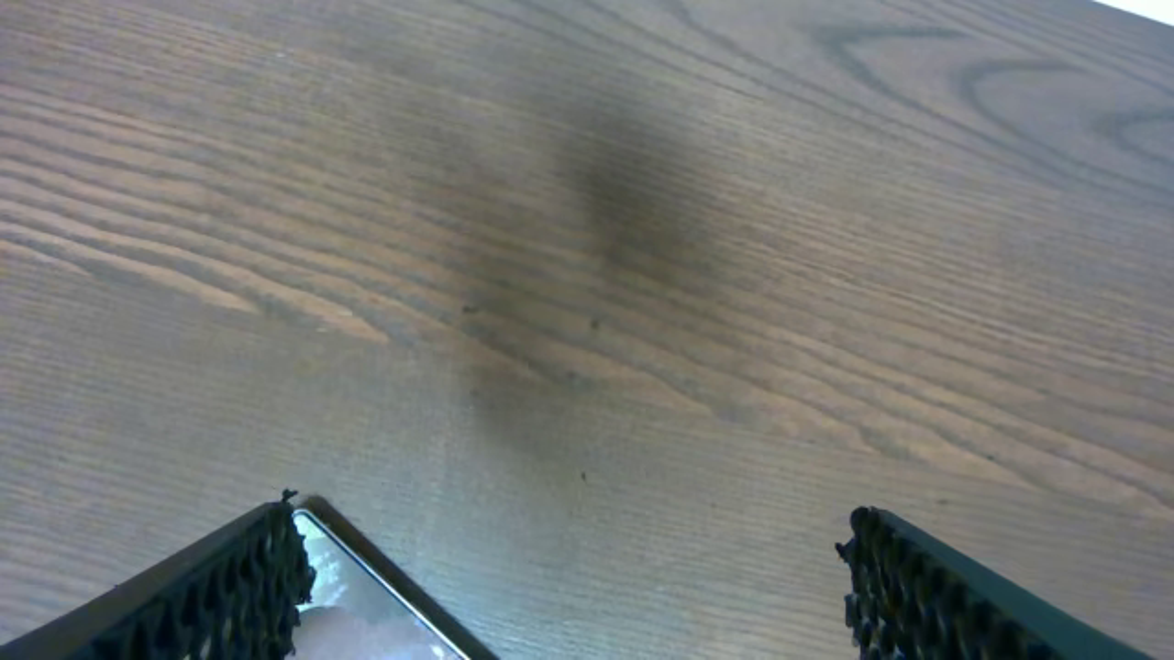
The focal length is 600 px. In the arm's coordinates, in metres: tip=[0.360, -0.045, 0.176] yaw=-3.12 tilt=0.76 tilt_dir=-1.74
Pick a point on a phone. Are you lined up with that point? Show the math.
Phone: at (373, 616)
Where the gripper would land if lowered straight down: (516, 516)
Error right in the image: about -0.058 m
Error up in the image: about -0.041 m
Image right, in the arm's axes = (cos(yaw), sin(yaw)) = (cos(-3.12), sin(-3.12)) = (-1.000, -0.022)
Image up, in the arm's axes = (-sin(yaw), cos(yaw)) = (0.022, -1.000)
Move = error right * image right + error up * image up = -0.058 * (-1.000, -0.022) + (-0.041) * (0.022, -1.000) = (0.057, 0.042) m
Goal = tip + move = (0.360, -0.045) + (0.057, 0.042) = (0.417, -0.003) m
Length of the move = sqrt(0.057^2 + 0.042^2) = 0.071 m
Lined up (within 0.02 m)? 0.071 >= 0.02, so no
